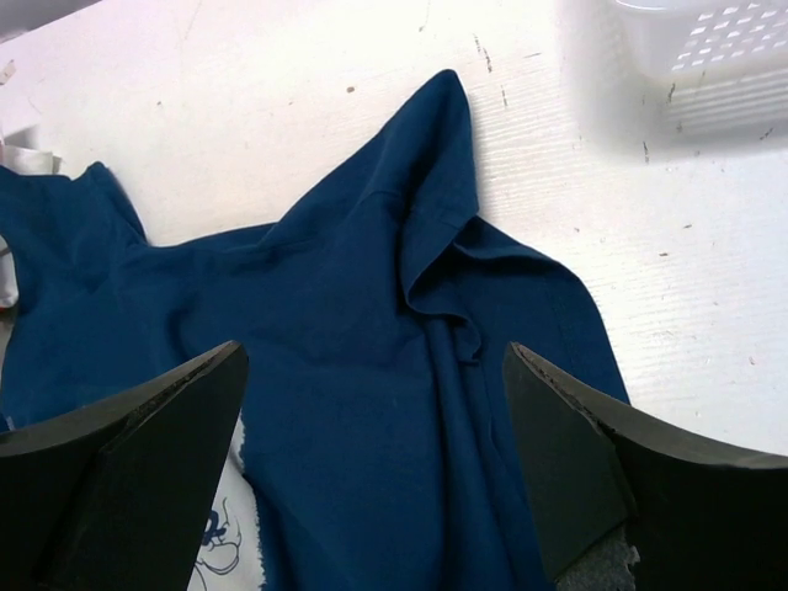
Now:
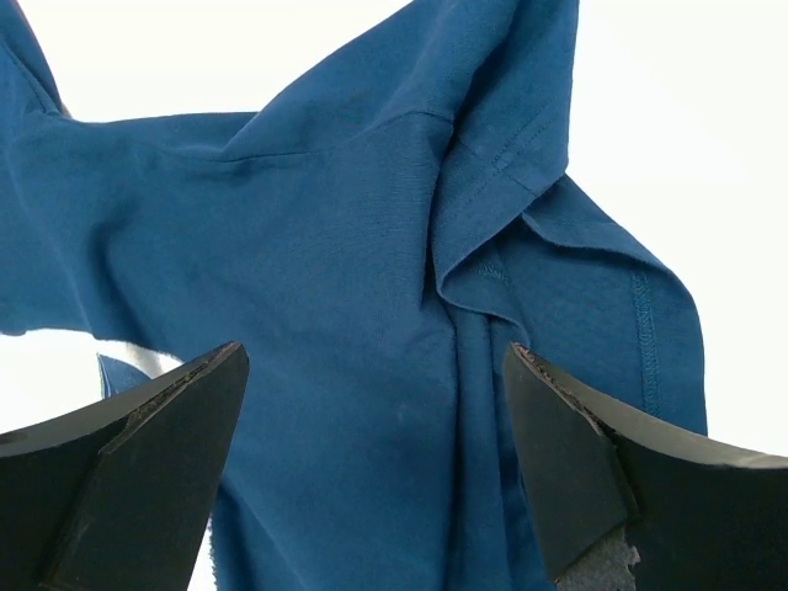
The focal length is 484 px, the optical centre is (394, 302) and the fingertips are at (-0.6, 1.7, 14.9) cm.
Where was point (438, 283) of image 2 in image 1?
[406, 298]
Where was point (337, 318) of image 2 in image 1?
[342, 341]
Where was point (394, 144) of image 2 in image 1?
[366, 217]
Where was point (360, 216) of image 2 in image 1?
[350, 269]
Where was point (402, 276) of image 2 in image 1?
[382, 302]
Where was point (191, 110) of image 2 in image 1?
[236, 227]
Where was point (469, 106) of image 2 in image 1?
[413, 189]
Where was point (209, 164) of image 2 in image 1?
[248, 256]
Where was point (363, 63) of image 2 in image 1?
[345, 179]
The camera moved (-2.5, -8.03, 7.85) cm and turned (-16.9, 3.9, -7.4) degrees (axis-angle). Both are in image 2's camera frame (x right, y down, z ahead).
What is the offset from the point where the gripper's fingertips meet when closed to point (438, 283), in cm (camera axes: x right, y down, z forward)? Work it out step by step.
Same point in image 1: (406, 298)
Lens distortion: small
Without the rotation = (406, 298) rotated by (16.9, -3.9, 7.4) degrees = (383, 150)
Disparity in y = 150 − 283 = -133 px
Pixels from centre = 150 − 302 = -152 px
Depth = (focal length × move down − pixels from centre × move ahead) ÷ disparity = (484 × (-8.03) − (-152) × 7.85) ÷ (-133) = (-3886.52 − (-1193.2)) ÷ (-133) = -2693.32 ÷ (-133) = 20.3 cm
Right of the camera = (x − centre x) × depth ÷ focal length = (438 − 394) × 20.3 ÷ 484 = 1.8 cm
Down from the camera = (y − centre y) × depth ÷ focal length = (283 − 302) × 20.3 ÷ 484 = -0.8 cm
Offset = (right, down, depth) − fingertips = (1.8, -0.8, 20.3) − (-0.6, 1.7, 14.9) = (2.4, -2.5, 5.4) cm
Would closing now pinch that exact spot? no
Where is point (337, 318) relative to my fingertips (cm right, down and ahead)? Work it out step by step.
Same point in image 1: (342, 341)
Lens distortion: small
Without the rotation = (342, 341) rotated by (16.9, -3.9, 7.4) degrees = (311, 187)
Disparity in y = 187 − 318 = -131 px
Pixels from centre = 187 − 302 = -115 px
Depth = (focal length × move down − pixels from centre × move ahead) ÷ disparity = (484 × (-8.03) − (-115) × 7.85) ÷ (-131) = (-3886.52 − (-902.75)) ÷ (-131) = -2983.77 ÷ (-131) = 22.8 cm
Right of the camera = (x − centre x) × depth ÷ focal length = (337 − 394) × 22.8 ÷ 484 = -2.7 cm
Down from the camera = (y − centre y) × depth ÷ focal length = (318 − 302) × 22.8 ÷ 484 = 0.8 cm
Offset = (right, down, depth) − fingertips = (-2.7, 0.8, 22.8) − (-0.6, 1.7, 14.9) = (-2.1, -0.9, 7.9) cm
Would closing now pinch that exact spot? no
